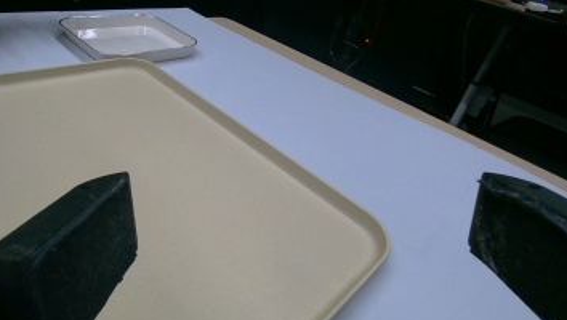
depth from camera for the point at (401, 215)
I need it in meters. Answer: 0.305m
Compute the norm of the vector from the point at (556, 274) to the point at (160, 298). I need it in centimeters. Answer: 18.8cm
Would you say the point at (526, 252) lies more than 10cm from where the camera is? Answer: no
